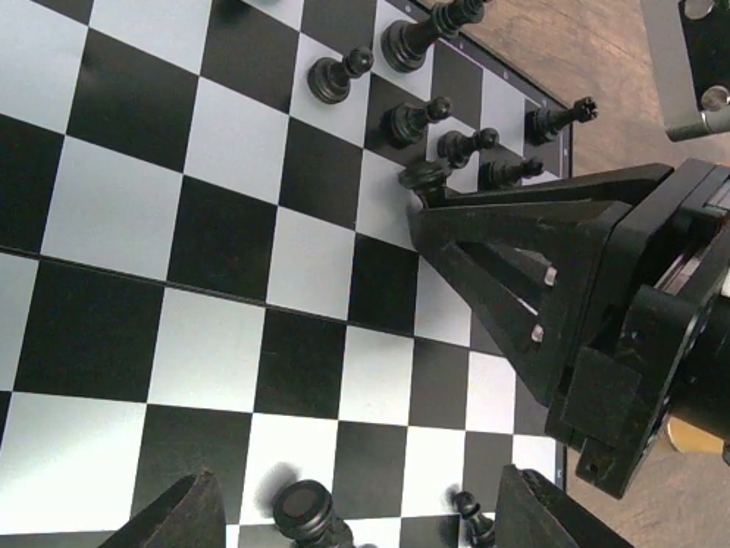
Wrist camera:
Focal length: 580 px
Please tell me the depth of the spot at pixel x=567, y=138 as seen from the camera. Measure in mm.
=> 305 millimeters.
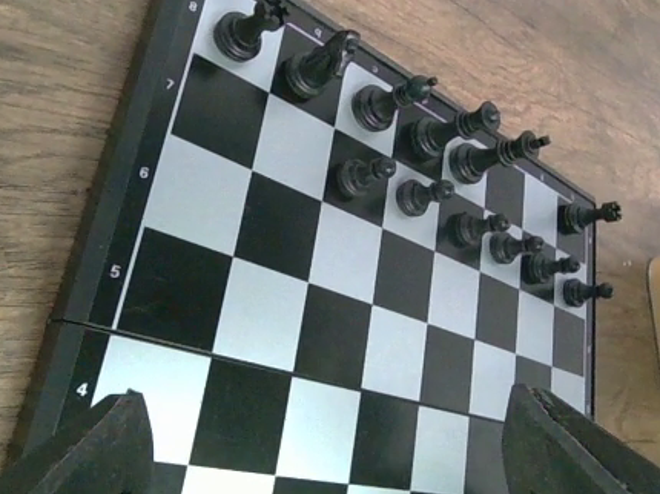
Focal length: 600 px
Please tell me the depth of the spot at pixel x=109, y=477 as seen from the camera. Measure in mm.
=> 79 millimeters.
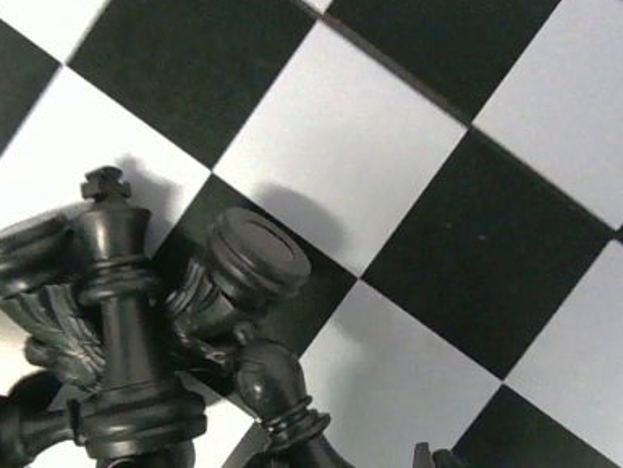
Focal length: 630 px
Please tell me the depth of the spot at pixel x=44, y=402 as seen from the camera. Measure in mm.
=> 115 millimeters.
